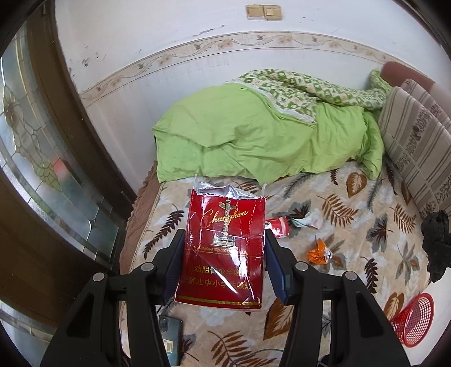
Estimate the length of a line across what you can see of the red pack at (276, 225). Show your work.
True size ≈ 6.5 cm
Endpoints: (275, 217), (278, 238)
Size in the image = √((278 - 275)² + (238 - 217)²) = 21 px
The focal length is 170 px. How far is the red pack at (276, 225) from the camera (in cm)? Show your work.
Distance from the camera = focal length × true size / size in the image = 170 × 6.5 / 21 = 52.6 cm
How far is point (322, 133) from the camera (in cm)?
62.5
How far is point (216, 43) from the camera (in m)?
0.602
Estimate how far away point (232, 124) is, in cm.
59.3
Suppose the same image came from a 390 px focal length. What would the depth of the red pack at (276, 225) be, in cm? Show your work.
Distance from the camera = focal length × true size / size in the image = 390 × 6.5 / 21 = 120.7 cm
